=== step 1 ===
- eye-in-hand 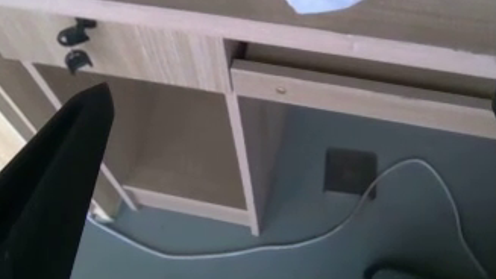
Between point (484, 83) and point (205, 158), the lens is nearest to point (484, 83).
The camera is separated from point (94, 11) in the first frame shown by 47 centimetres.
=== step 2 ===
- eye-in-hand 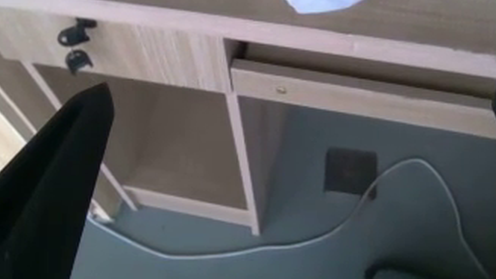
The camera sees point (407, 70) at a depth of 52 centimetres.
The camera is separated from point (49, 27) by 54 centimetres.
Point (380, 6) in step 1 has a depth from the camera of 44 centimetres.
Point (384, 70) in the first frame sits 52 centimetres from the camera.
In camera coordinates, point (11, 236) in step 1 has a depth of 8 centimetres.
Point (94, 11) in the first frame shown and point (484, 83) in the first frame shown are 40 centimetres apart.
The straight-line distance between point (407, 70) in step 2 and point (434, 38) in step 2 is 10 centimetres.
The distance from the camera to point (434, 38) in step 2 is 42 centimetres.
